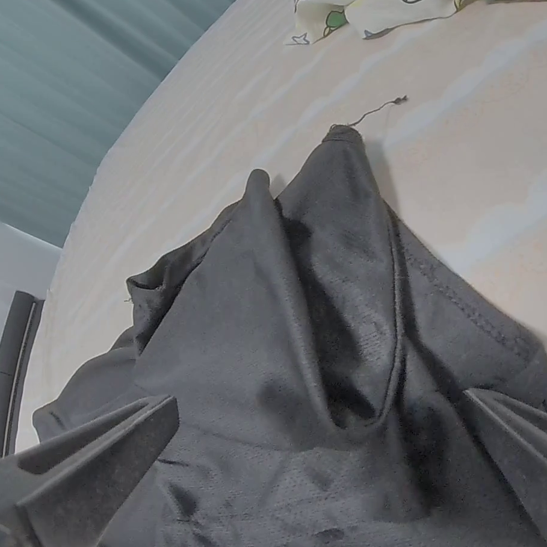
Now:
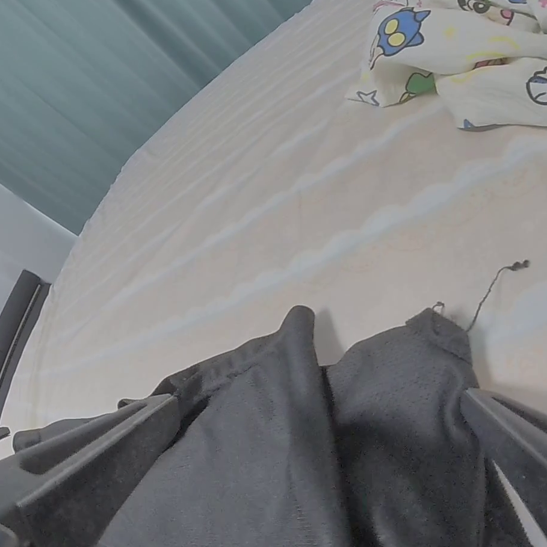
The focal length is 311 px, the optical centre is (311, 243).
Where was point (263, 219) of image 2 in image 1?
[229, 145]
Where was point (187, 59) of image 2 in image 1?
[144, 55]
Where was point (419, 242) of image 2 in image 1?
[337, 113]
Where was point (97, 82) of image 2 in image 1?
[60, 92]
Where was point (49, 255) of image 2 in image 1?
[39, 271]
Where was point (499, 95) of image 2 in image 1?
[384, 6]
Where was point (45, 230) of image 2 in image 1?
[31, 249]
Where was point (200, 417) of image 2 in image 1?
[193, 272]
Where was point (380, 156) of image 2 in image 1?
[310, 74]
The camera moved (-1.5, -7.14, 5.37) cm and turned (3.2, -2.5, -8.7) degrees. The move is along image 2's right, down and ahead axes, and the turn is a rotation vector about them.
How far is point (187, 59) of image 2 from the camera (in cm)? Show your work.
Match in image 1: (144, 55)
Lens distortion: too large to triangulate
Estimated depth ≈ 130.4 cm
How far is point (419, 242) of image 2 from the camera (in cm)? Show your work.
Match in image 1: (337, 113)
Lens distortion: too large to triangulate
Estimated depth ≈ 15.1 cm
